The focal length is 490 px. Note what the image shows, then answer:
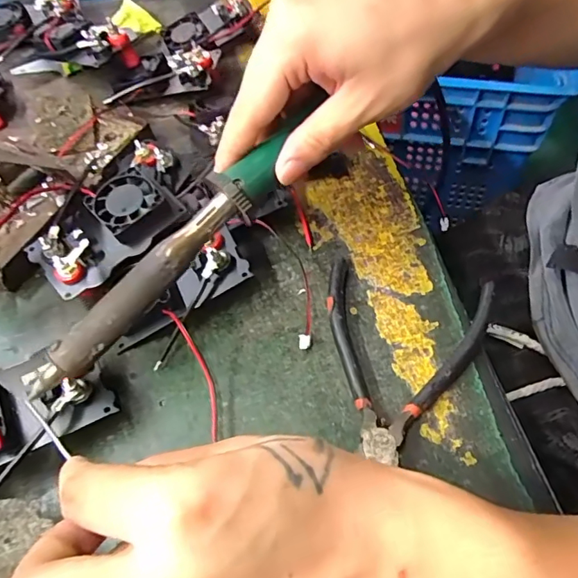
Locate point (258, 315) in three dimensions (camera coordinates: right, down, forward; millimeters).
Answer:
(-19, 18, 318)

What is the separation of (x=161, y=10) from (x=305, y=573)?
532 mm

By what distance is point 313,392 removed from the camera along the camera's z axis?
0.284 m

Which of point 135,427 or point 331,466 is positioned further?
point 135,427

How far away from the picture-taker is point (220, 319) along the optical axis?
31.6 cm

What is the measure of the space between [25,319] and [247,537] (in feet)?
0.816

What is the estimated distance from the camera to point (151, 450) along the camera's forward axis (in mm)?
277

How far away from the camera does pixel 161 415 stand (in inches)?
11.21

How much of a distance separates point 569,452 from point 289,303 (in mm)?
225

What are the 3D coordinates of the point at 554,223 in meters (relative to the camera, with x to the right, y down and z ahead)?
(0.216, -0.053, 0.379)

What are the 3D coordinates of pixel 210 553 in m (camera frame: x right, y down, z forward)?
(-0.023, 0.078, 0.142)

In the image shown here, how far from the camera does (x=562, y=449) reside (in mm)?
325

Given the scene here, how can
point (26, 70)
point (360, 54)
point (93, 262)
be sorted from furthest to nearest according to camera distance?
point (26, 70), point (93, 262), point (360, 54)

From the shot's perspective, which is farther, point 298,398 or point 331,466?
point 298,398

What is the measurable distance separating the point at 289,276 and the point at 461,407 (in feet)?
0.459

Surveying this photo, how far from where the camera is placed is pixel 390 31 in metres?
0.229

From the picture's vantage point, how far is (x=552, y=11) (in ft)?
0.911

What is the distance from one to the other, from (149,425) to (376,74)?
221 millimetres

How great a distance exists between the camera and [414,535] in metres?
0.165

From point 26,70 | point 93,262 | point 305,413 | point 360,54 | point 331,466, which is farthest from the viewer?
point 26,70

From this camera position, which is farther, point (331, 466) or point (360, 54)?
point (360, 54)

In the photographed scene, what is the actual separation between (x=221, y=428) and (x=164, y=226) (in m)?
0.136

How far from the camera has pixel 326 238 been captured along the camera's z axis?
1.137 feet
